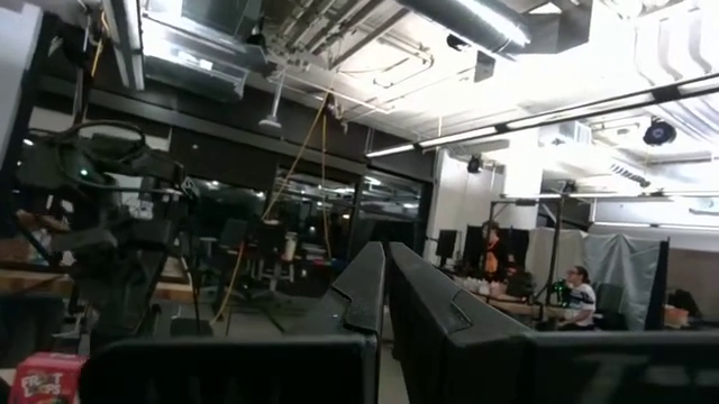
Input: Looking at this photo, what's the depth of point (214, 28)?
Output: It's roughly 343.3cm from the lens.
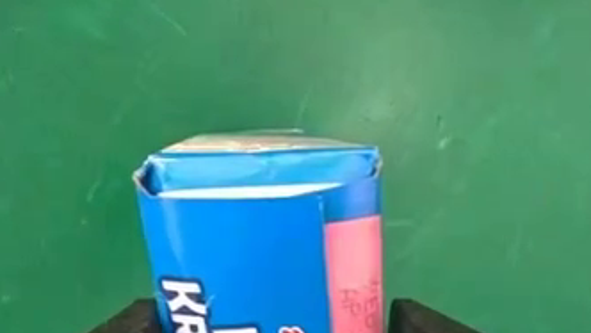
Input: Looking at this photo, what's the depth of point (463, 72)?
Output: It's roughly 22.0cm from the lens.
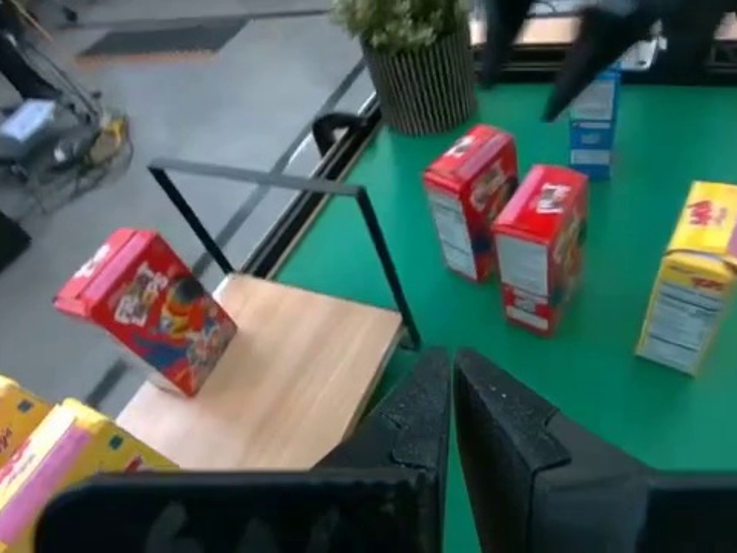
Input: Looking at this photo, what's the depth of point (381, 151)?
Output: It's roughly 63.9cm from the lens.
